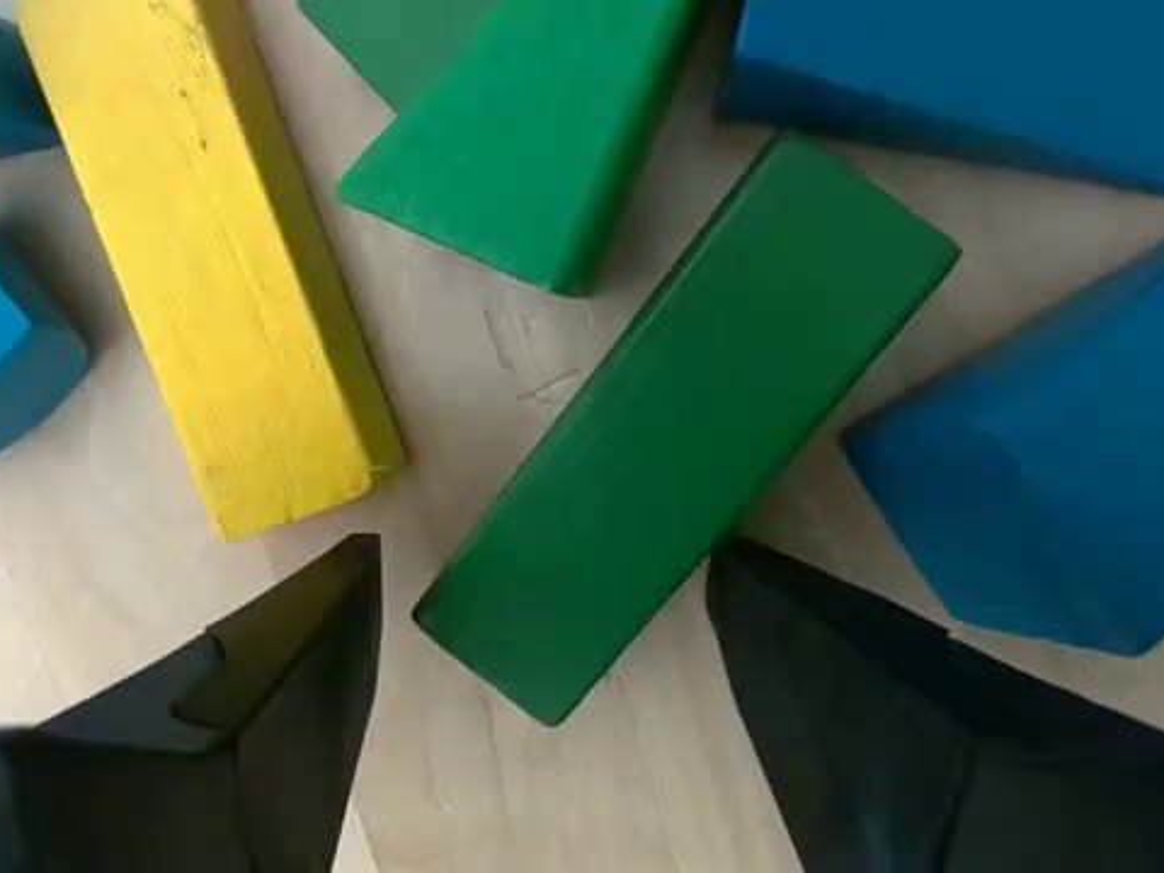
### Measure the width of the green bar at (685, 428) from the image. (in centimeters) Tell me briefly.
Looks like 2.3 centimetres.

### What's the span of the green bar at (685, 428) along its longest direction (centimeters)? Tell me briefly.
Around 7.0 centimetres long.

### What is the distance between the camera and the green bar at (685, 428) (centimeters)? Tell me briefly.
It's about 8.7 centimetres away.

